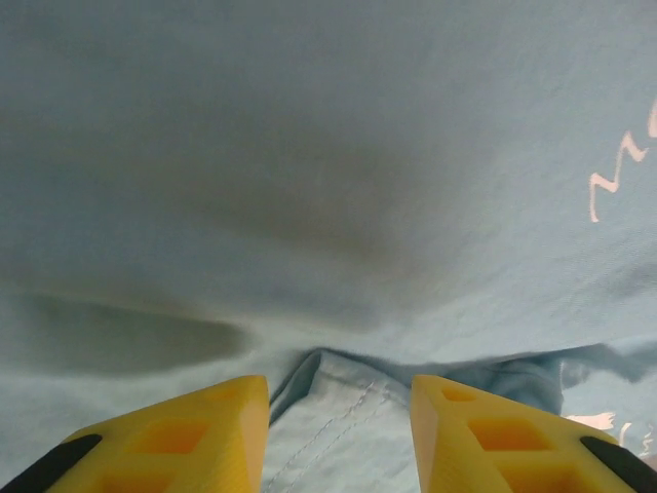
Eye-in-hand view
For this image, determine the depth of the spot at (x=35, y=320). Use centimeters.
8.7 centimeters.
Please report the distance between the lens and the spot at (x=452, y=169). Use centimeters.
9.2 centimeters.
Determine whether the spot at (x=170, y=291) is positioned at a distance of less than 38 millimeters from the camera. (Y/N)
N.
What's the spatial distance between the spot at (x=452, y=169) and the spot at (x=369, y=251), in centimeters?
2.7 centimeters.
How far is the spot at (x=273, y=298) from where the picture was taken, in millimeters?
102 millimeters.
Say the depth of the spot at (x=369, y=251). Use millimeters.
100 millimeters.
